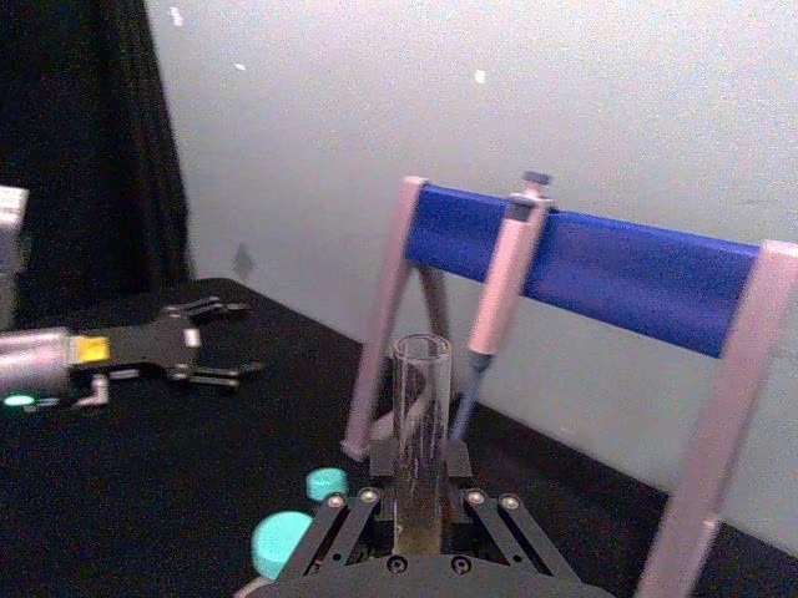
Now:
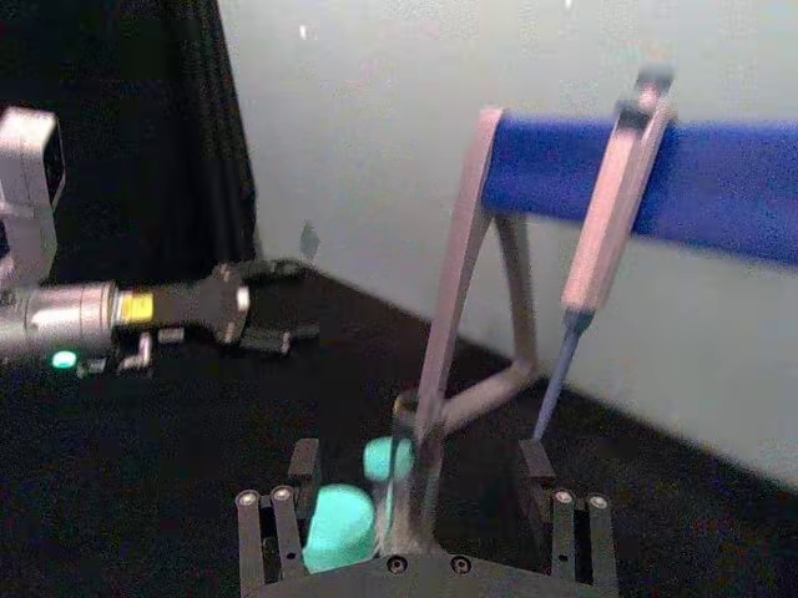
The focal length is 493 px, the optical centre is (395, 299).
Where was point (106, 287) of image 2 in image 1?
[61, 332]
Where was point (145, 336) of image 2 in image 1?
[98, 377]
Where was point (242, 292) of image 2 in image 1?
[193, 333]
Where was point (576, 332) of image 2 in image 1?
[479, 370]
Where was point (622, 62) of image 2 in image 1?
[521, 140]
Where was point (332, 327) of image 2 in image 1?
[268, 351]
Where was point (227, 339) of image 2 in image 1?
[179, 377]
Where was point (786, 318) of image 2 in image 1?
[641, 353]
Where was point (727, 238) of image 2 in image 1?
[588, 305]
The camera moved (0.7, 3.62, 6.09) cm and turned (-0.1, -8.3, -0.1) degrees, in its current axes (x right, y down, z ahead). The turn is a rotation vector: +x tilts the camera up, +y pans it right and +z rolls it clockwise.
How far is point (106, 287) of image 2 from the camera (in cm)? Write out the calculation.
Match in image 1: (61, 332)
Lens distortion: small
Corrected for the turn = (61, 332) rotated by (0.1, 8.3, 0.1) degrees = (156, 328)
Disparity in x = 156 - 106 = 50 px
Pixels from centre = 156 - 395 = -239 px
Depth = (focal length * move right - pixels from centre * move ahead) / disparity = (493 * 0.7 - (-239) * 6.09) / 50 = (345.1 - (-1455.51)) / 50 = 1800.61 / 50 = 36.0 cm
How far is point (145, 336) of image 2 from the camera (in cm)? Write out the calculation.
Match in image 1: (98, 377)
Lens distortion: small
Corrected for the turn = (98, 377) rotated by (0.1, 8.3, 0.1) degrees = (188, 370)
Disparity in x = 188 - 145 = 43 px
Pixels from centre = 188 - 395 = -207 px
Depth = (focal length * move right - pixels from centre * move ahead) / disparity = (493 * 0.7 - (-207) * 6.09) / 43 = (345.1 - (-1260.63)) / 43 = 1605.73 / 43 = 37.3 cm
